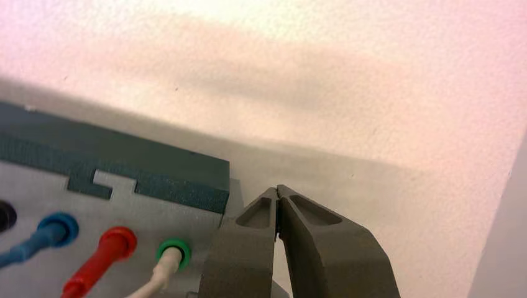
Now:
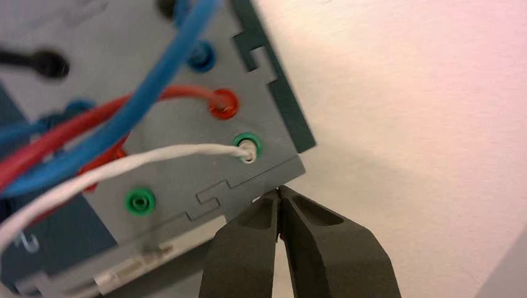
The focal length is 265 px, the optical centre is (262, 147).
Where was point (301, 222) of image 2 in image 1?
on the gripper
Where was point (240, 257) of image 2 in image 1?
on the gripper
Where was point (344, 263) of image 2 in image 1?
on the gripper
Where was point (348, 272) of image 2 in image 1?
on the gripper
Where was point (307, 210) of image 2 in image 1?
on the gripper
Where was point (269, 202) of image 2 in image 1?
on the gripper
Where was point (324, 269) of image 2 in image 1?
on the gripper
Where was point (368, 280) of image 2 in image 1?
on the gripper
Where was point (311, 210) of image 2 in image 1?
on the gripper
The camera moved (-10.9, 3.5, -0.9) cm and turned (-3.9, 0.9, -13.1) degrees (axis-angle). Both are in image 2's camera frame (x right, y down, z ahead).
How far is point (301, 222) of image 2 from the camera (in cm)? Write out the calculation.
Match in image 1: it moves with the camera, so can't triangulate
Depth ≈ 9.1 cm
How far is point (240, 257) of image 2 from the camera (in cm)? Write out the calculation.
Match in image 1: it moves with the camera, so can't triangulate
Depth ≈ 7.1 cm
